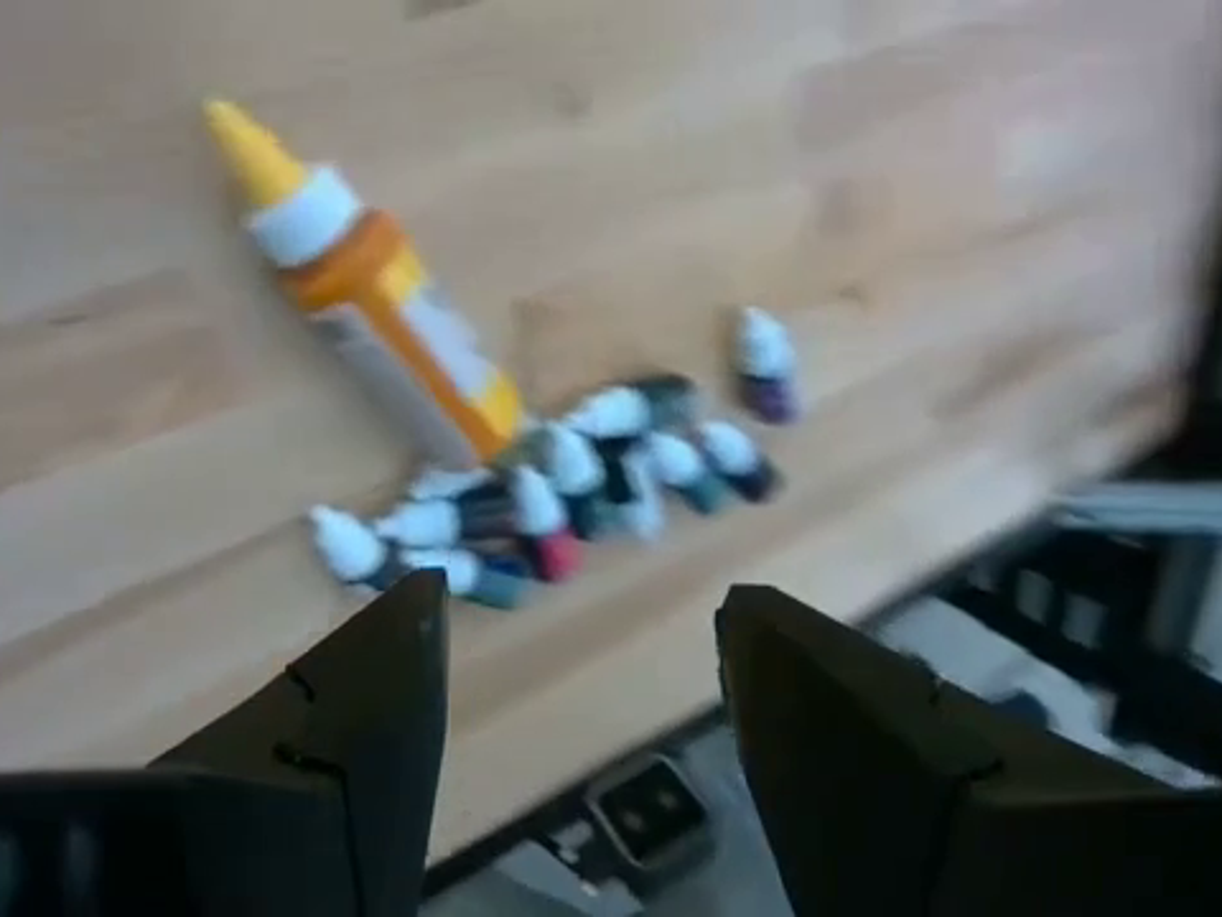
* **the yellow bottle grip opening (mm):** 34
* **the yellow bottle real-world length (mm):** 118
